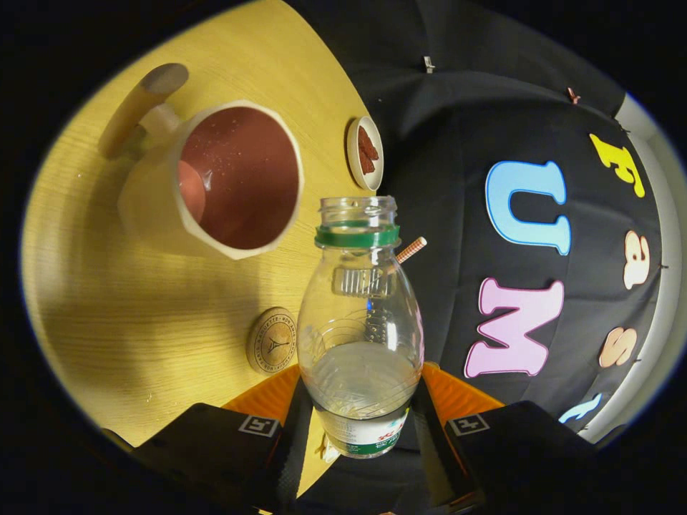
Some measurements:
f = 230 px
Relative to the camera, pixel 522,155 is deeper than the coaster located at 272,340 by 10.4 inches.
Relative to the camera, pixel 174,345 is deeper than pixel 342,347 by 2.0 inches.
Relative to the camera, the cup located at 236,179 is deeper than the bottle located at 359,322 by 1.7 inches.
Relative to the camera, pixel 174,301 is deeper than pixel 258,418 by 3.1 inches.
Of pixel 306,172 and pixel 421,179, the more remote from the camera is pixel 421,179.
